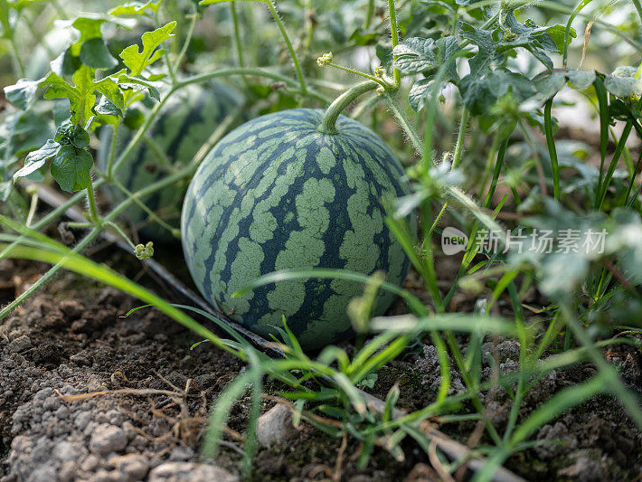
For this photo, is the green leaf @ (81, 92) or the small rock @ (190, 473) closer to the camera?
The small rock
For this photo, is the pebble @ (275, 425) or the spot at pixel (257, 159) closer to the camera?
The pebble @ (275, 425)
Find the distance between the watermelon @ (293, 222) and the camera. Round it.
68 centimetres
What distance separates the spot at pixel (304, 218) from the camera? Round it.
68 centimetres
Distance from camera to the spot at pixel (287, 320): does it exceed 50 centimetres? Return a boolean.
True
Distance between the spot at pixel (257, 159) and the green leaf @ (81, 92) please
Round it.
16 centimetres
